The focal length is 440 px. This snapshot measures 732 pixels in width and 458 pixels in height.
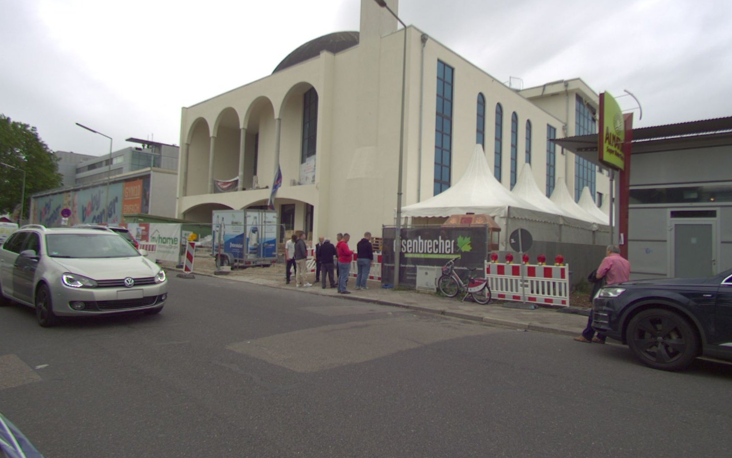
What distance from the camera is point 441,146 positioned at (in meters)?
23.6

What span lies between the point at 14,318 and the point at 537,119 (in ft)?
110

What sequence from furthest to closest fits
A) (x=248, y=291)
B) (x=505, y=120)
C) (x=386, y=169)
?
(x=505, y=120) > (x=386, y=169) > (x=248, y=291)

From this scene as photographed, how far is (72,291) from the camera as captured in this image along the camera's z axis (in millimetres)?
6478

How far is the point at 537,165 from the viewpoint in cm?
3306

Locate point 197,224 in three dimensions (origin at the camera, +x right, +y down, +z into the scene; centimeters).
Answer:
(-1222, -33, 3173)

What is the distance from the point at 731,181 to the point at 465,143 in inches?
547

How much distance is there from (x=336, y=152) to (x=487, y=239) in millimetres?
13814

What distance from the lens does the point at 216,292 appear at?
11250 millimetres

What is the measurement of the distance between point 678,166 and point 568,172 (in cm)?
2543

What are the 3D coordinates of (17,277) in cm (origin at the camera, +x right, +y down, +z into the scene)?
(-569, 76, 712)

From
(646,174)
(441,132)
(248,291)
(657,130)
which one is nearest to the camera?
(248,291)

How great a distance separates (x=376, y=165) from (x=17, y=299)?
1683 cm

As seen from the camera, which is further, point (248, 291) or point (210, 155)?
point (210, 155)

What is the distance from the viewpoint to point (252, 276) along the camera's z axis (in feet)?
58.1

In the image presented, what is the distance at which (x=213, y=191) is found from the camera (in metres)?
38.1

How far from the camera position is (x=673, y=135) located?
43.2ft

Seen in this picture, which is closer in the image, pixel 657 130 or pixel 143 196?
pixel 657 130

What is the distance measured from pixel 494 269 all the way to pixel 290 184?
775 inches

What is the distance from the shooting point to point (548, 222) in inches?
714

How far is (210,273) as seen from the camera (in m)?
18.4

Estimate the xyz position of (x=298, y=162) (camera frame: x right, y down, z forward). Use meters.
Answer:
(-4.51, -4.30, 29.11)

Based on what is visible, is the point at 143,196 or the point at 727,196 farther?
the point at 143,196
